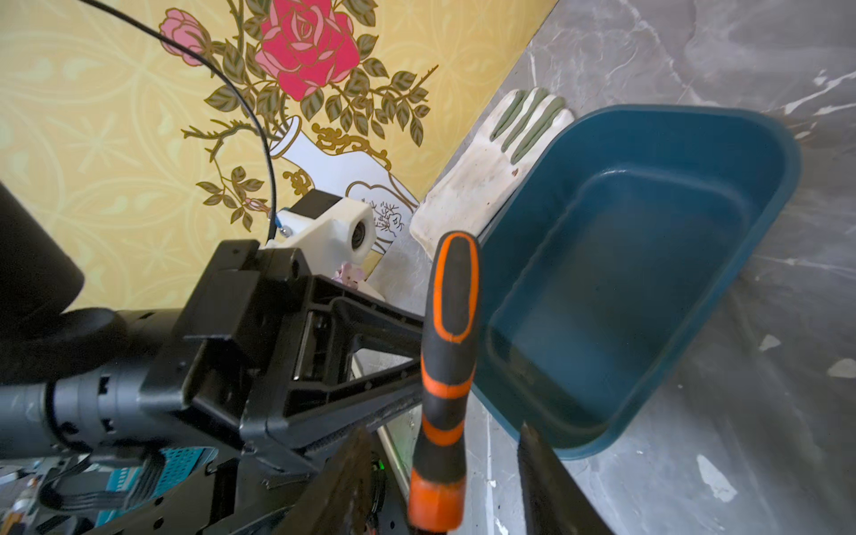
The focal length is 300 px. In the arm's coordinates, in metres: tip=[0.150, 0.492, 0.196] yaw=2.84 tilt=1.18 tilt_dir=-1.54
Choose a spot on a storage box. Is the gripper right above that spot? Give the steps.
Storage box: at (625, 286)
Going straight down, the gripper lands at: (598, 469)
Gap right in the image ≈ 0.055 m
Gap up in the image ≈ 0.119 m
Image right, in the arm's axes = (cos(yaw), sin(yaw)) = (cos(2.84), sin(2.84)) = (-0.955, 0.297)
Image up, in the arm's axes = (-sin(yaw), cos(yaw)) = (-0.297, -0.955)
Move = gap right · image right + gap up · image up = 0.055 · (-0.955, 0.297) + 0.119 · (-0.297, -0.955) = (-0.088, -0.097) m
Target = tip + move = (0.150, 0.492) + (-0.088, -0.097) = (0.062, 0.395) m
Length of the move = √((-0.088)² + (-0.097)²) = 0.131 m
Lined up (within 0.02 m)? 0.131 ≥ 0.02, so no
